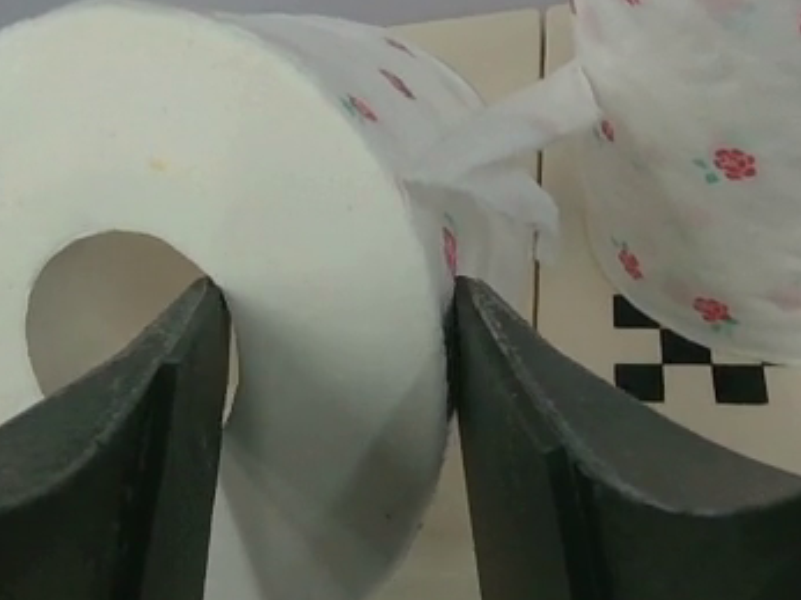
### Is the gripper's aim off the roll at (246, 142) by no more than 50 mm?
Yes.

### Tell me the along-axis distance from the gripper's tips to the roll at (246, 142). Reply in plain English.
The approach depth from the fingertips to the roll at (246, 142) is about 10 mm.

